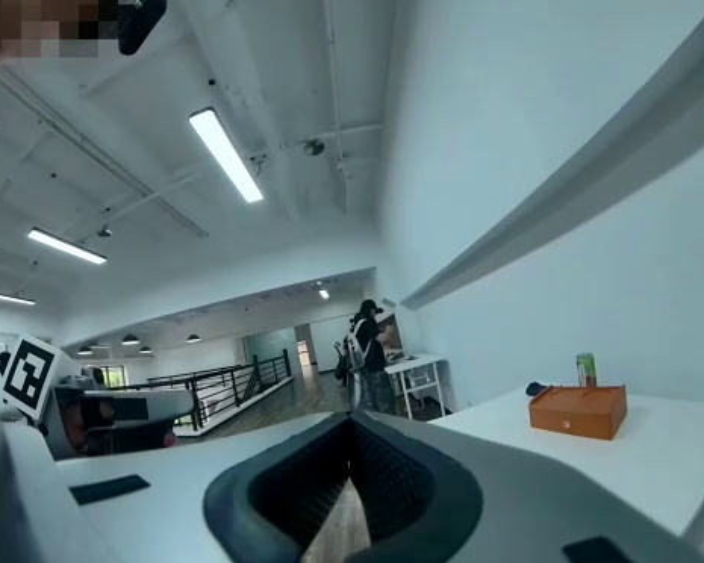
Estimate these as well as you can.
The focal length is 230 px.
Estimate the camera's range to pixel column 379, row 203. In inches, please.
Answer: about 120.8 in
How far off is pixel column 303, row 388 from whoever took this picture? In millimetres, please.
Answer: about 4800 mm
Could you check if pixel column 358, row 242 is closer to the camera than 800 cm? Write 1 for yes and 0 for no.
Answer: 1
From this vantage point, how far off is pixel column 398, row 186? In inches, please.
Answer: about 84.2 in
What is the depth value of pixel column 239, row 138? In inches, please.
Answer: about 79.6 in
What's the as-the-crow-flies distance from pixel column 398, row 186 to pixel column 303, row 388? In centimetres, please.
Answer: about 455.2 cm
